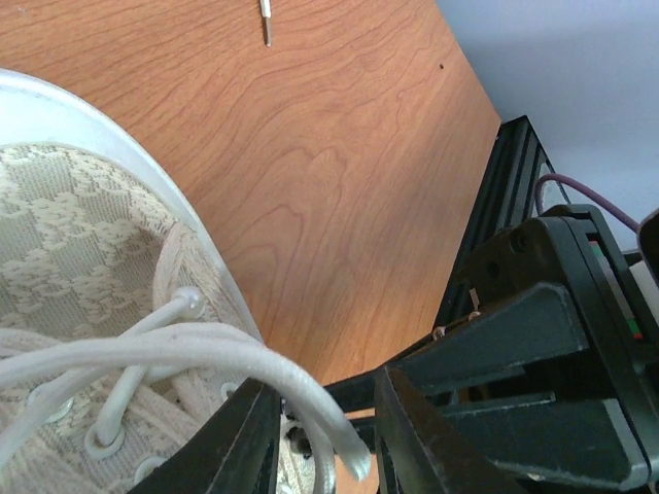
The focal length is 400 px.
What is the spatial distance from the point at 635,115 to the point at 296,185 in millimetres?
488

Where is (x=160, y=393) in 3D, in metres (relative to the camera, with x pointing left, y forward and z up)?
(0.045, 0.110, -0.040)

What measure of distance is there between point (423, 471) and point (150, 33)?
0.214 meters

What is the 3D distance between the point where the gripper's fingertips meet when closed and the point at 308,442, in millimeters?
14

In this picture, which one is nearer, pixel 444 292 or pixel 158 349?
pixel 158 349

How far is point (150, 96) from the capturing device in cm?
18.4

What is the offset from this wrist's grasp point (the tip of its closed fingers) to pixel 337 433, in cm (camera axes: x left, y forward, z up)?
(-0.2, -0.8, -0.6)

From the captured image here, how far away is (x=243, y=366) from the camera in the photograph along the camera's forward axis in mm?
77

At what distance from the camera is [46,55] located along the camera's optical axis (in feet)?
0.519

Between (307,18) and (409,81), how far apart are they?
11.5 cm

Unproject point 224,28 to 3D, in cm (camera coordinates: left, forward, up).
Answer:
(5.6, 22.3, 12.3)

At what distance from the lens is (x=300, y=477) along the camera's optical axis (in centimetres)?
11.3

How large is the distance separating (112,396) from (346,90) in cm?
25.0

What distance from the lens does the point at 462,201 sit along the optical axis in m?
0.370

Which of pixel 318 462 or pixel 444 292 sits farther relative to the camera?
pixel 444 292

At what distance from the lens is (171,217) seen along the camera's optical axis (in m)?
0.130

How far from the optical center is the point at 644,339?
11.1cm

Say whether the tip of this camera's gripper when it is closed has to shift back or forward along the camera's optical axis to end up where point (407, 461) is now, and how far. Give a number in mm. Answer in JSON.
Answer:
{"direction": "back", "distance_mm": 24}

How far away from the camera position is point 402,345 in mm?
266

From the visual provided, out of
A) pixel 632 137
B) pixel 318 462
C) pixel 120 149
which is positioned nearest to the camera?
pixel 318 462

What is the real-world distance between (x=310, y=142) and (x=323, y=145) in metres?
0.011

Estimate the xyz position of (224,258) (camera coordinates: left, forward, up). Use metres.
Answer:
(0.048, 0.192, -0.005)

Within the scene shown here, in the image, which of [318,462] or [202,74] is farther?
[202,74]

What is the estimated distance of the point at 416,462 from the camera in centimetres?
6.5

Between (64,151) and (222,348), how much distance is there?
0.257 feet

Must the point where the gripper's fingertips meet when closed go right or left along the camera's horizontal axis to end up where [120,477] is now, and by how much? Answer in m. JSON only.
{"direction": "left", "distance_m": 0.050}

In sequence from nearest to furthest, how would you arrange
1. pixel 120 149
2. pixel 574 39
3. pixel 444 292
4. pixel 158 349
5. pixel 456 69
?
1. pixel 158 349
2. pixel 120 149
3. pixel 444 292
4. pixel 456 69
5. pixel 574 39
